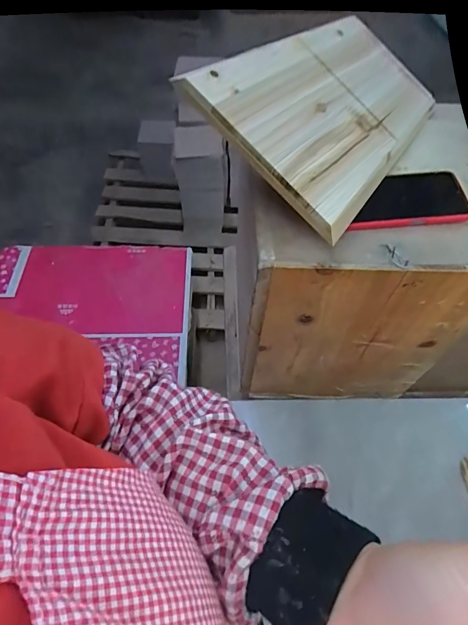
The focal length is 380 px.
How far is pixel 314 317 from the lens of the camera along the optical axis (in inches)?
19.19

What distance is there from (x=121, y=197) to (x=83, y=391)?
181.2 cm

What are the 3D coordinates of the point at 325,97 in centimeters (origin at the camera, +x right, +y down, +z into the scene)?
(11.0, -25.6, 45.5)

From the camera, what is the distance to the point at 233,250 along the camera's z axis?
92.6 cm

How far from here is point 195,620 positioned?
167 mm

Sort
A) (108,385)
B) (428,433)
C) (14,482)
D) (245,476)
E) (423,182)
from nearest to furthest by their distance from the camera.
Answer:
(14,482) < (245,476) < (108,385) < (423,182) < (428,433)

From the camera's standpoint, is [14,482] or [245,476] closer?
[14,482]

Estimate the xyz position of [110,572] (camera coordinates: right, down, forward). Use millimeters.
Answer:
(-48, 102, 149)

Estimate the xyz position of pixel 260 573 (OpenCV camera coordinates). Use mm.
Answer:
(14, 136, 199)

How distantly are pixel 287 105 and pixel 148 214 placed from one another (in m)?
1.581

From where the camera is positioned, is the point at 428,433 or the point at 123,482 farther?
the point at 428,433

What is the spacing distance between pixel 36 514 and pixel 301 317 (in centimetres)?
38.5

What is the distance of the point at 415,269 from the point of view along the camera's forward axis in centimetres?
40.8

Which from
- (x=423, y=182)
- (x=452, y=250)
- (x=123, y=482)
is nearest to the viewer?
(x=123, y=482)

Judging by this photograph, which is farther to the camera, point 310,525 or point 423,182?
point 423,182

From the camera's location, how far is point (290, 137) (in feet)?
1.331

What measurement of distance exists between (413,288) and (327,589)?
1.113 feet

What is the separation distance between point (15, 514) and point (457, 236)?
0.491m

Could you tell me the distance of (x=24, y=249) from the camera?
4.028ft

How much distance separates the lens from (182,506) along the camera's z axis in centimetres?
22.9

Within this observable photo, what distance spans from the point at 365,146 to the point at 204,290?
3.869 feet

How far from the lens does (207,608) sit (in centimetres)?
17.7

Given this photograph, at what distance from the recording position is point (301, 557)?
193 mm
